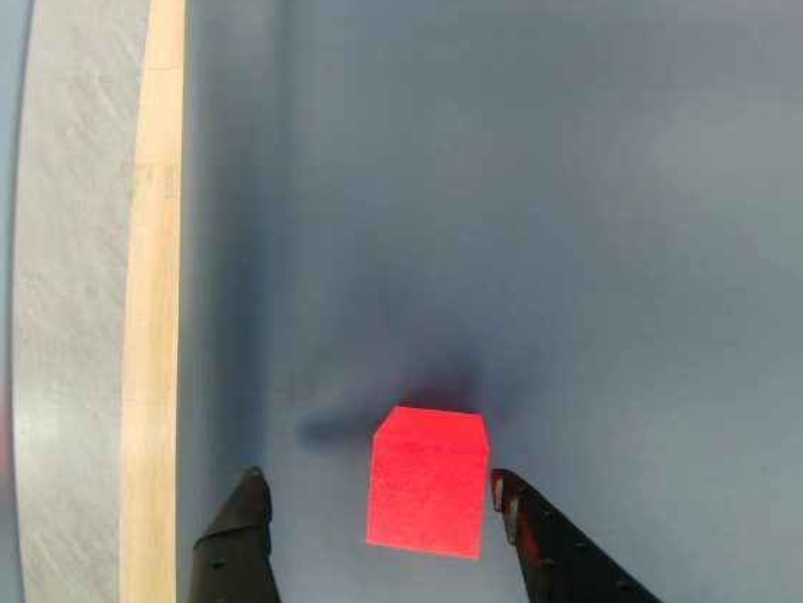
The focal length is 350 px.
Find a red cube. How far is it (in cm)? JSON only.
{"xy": [427, 479], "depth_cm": 11.2}
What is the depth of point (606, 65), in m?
0.139
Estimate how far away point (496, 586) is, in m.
0.157
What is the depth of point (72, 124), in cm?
14.7
